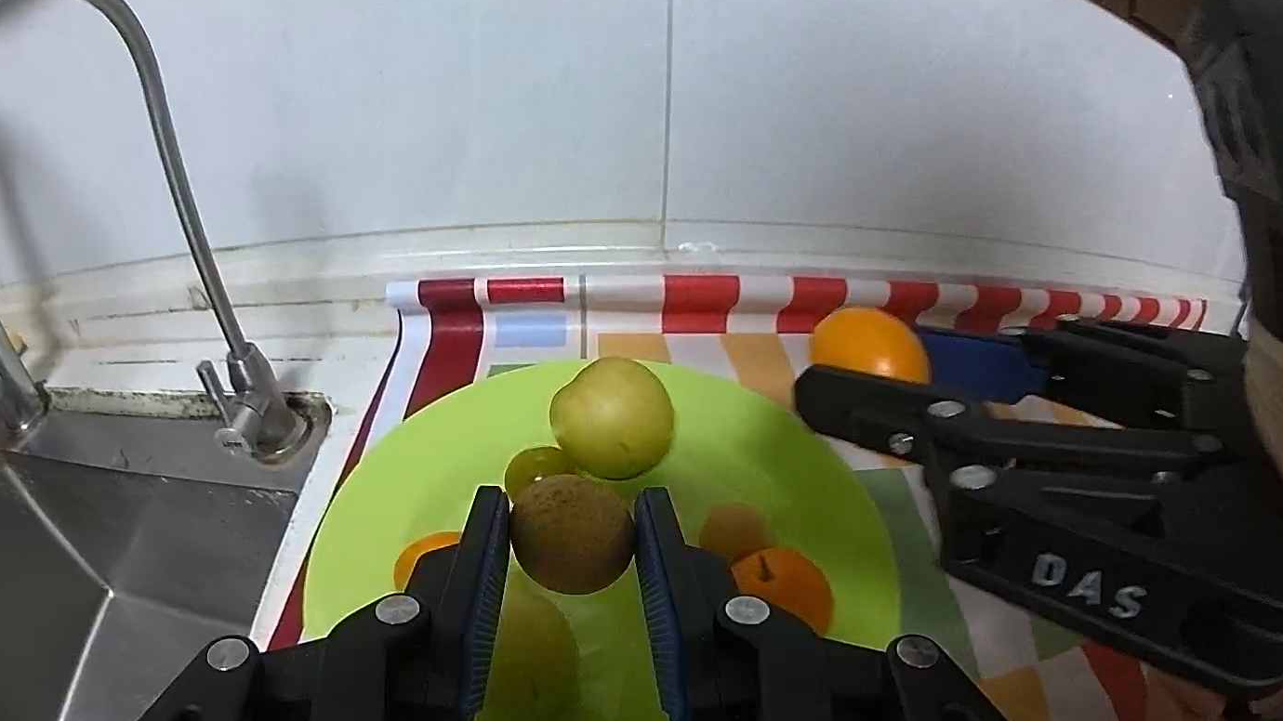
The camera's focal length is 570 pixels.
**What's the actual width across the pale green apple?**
approx. 0.049 m

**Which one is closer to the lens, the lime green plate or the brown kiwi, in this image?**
the brown kiwi

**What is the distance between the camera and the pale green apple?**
approx. 0.219 m

